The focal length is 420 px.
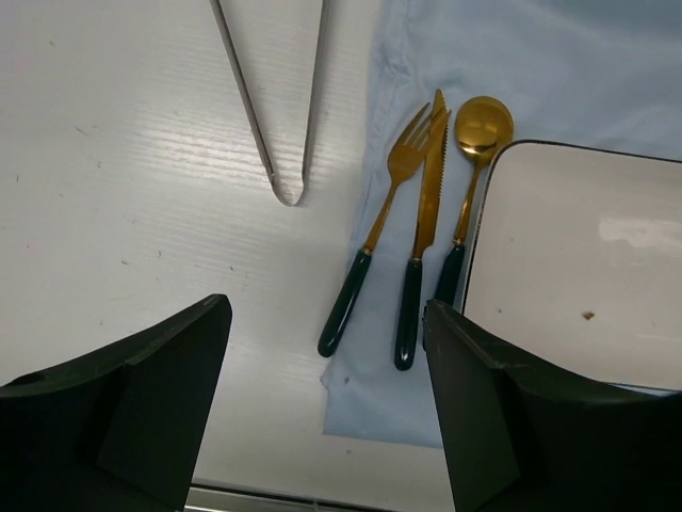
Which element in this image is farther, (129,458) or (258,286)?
(258,286)

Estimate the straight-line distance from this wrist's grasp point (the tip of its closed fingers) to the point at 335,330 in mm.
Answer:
151

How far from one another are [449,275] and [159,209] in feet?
0.68

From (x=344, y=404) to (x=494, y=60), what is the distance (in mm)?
263

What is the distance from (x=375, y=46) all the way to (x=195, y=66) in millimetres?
119

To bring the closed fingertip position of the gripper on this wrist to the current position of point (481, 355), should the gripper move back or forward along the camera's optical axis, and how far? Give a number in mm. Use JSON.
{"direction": "back", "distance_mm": 58}

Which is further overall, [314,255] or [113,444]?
[314,255]

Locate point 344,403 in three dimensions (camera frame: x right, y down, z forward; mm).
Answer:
(3, 107, 312)

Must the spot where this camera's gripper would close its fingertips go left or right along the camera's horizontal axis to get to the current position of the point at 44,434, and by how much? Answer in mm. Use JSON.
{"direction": "left", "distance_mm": 37}

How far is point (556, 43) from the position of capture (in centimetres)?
27.3

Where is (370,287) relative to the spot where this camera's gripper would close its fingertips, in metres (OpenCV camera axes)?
(0.027, 0.003, 0.148)

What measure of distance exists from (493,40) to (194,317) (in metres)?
0.26

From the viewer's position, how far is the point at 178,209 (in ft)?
0.95

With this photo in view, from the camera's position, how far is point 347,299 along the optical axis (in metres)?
0.29

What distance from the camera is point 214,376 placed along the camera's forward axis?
135 millimetres

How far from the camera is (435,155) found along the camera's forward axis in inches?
11.08

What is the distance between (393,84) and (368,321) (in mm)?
161

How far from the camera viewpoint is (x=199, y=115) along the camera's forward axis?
28.0 cm

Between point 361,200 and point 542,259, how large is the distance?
13.3 centimetres

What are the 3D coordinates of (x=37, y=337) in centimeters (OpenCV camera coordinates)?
(-22.1, 5.7, 30.2)

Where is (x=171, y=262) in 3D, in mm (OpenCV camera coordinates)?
(-121, 2, 296)

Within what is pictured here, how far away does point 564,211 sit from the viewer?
0.28m

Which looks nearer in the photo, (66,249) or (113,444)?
(113,444)

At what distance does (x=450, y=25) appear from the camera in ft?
0.88

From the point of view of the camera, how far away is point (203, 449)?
12.63 inches
